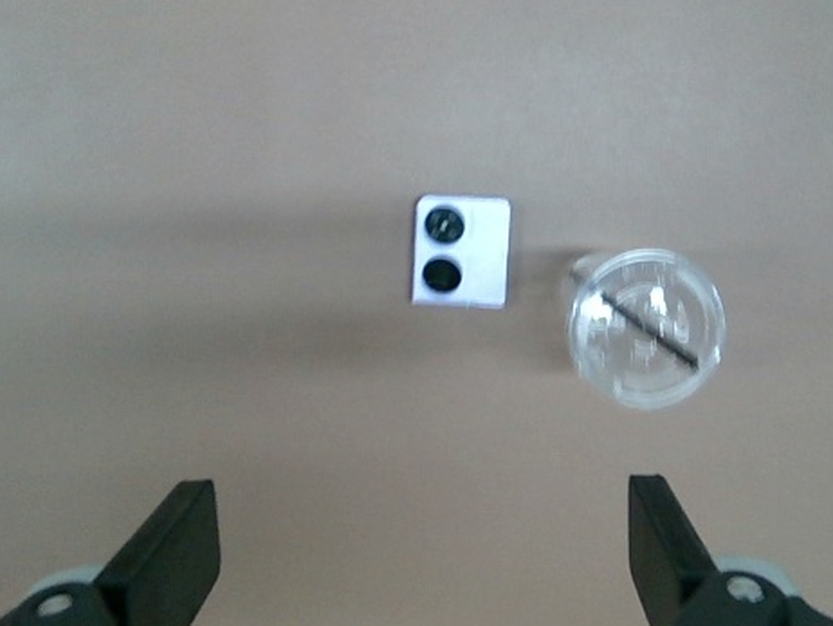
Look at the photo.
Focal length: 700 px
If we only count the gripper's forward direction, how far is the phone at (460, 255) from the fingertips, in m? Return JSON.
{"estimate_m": 0.400}

